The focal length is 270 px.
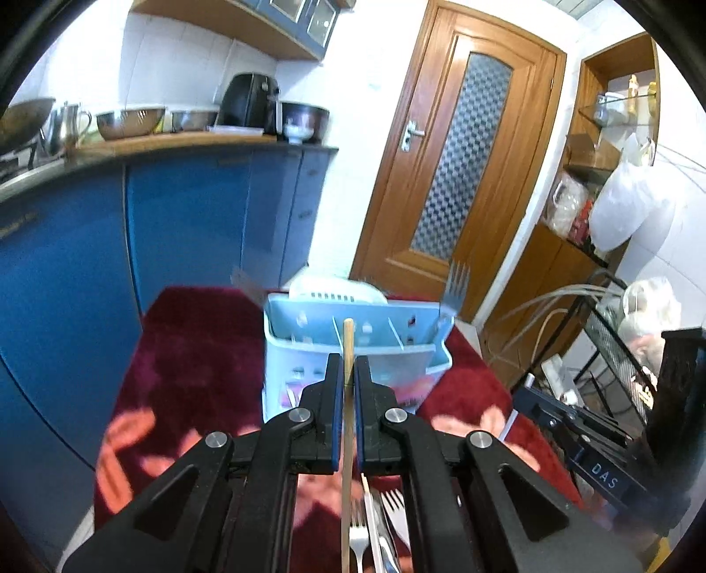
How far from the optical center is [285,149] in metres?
0.928

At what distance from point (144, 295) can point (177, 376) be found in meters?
0.385

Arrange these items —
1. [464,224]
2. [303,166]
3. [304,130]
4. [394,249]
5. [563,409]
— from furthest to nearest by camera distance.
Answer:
[394,249], [464,224], [303,166], [304,130], [563,409]

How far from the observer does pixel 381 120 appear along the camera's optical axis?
1.283m

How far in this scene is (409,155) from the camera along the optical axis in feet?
4.376

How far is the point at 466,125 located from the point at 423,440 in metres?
1.585

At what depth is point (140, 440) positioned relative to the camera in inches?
7.22

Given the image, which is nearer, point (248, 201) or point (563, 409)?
point (563, 409)

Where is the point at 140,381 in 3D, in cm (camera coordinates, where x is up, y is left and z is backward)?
(-10.9, 26.2, -24.6)

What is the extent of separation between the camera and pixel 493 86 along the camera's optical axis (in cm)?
101.2

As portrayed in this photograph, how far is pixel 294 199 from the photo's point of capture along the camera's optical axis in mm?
1197

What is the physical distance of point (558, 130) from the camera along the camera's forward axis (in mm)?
979

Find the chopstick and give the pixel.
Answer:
[347,353]

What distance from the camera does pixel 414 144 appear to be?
4.261 ft

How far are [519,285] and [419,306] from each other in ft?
4.087

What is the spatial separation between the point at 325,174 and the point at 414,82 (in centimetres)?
76.7

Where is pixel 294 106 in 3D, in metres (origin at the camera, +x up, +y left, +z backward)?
(0.943, 0.292, -1.102)

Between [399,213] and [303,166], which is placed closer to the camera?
[303,166]
